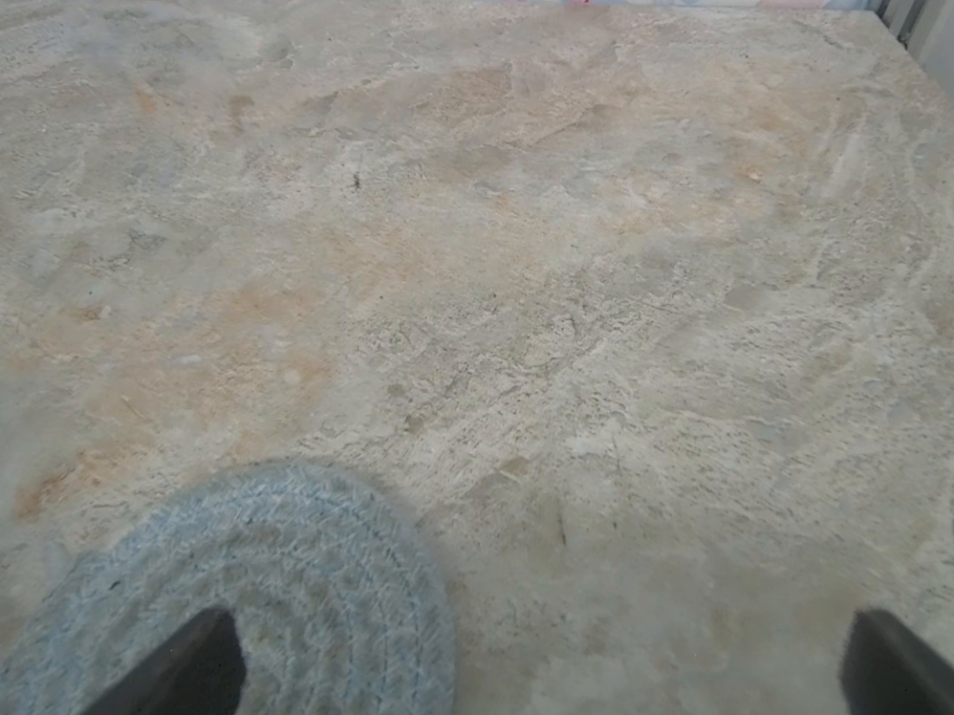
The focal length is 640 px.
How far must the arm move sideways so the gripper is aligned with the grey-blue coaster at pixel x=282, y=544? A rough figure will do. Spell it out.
Left by seventy-four millimetres

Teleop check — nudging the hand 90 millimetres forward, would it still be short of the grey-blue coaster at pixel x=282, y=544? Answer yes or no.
No

